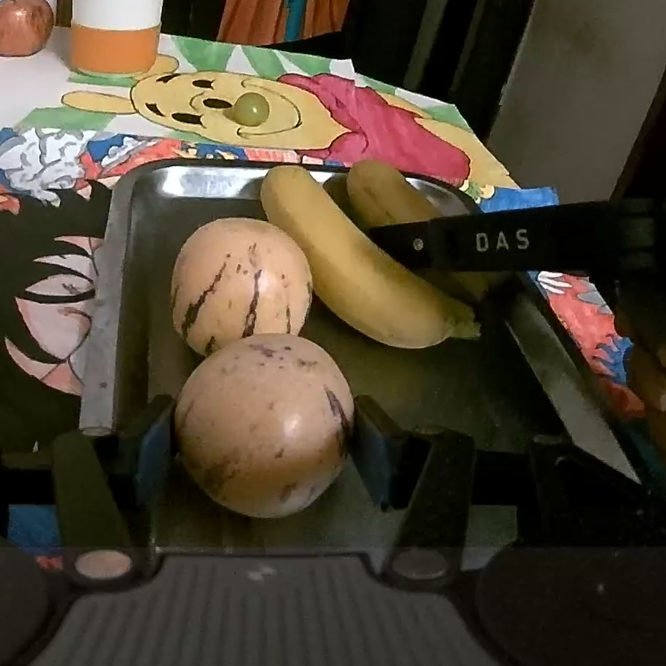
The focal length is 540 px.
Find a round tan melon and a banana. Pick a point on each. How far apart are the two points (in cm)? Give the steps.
Round tan melon: pixel (266, 411), depth ~ 12.8 cm
Banana: pixel (359, 282), depth ~ 20.9 cm
Difference in the image plane ~ 4.8 cm
Depth difference = 20.9 - 12.8 = 8.1 cm
Distance = sqrt(difference in the image plane**2 + depth difference**2) = sqrt(4.8**2 + 8.1**2) = 9.4 cm
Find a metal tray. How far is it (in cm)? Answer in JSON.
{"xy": [505, 388], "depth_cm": 20.8}
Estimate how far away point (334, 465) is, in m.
0.13
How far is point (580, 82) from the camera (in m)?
1.09
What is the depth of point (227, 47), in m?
0.51
